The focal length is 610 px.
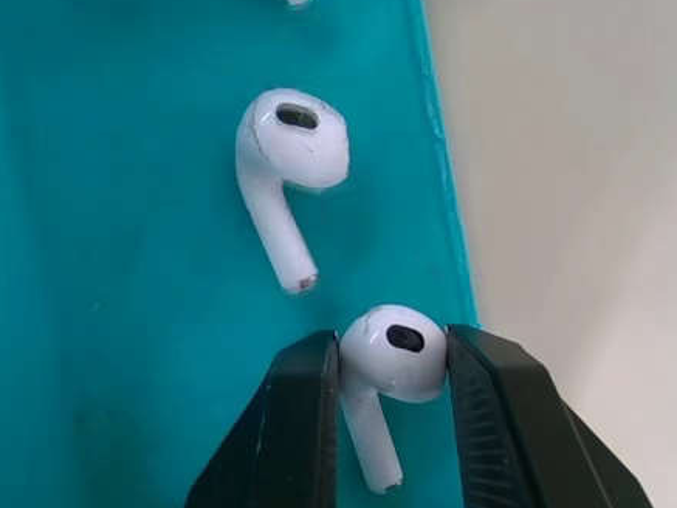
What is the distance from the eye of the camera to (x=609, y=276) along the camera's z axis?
131mm

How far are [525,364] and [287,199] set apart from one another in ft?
0.187

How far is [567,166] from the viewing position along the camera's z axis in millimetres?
131

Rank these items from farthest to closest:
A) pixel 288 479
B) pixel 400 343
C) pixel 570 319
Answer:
pixel 570 319 > pixel 400 343 > pixel 288 479

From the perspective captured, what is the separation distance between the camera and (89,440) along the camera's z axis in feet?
0.378

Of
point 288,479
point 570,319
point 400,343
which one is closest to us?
point 288,479

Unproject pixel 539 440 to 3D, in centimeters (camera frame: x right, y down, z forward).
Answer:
(2.2, 2.0, 6.4)

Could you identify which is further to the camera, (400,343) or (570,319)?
(570,319)

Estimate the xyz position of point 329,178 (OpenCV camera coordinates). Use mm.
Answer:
(-1, -12, 103)

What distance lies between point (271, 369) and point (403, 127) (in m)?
0.061

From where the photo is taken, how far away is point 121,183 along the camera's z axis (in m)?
0.115

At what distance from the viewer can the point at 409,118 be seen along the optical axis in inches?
4.74

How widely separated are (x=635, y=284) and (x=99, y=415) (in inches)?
4.52

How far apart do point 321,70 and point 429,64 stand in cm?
2.1

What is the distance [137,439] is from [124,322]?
2.3cm

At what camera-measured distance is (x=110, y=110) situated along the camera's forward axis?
0.382 feet

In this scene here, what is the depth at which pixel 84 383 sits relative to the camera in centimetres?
11.6

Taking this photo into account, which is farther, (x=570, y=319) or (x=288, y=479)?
(x=570, y=319)

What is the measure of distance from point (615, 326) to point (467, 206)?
0.140ft

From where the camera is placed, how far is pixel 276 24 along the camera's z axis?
11.9 cm

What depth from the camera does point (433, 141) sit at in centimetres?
12.1

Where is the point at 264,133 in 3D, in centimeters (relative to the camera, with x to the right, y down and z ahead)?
(-1.2, -1.9, 9.9)
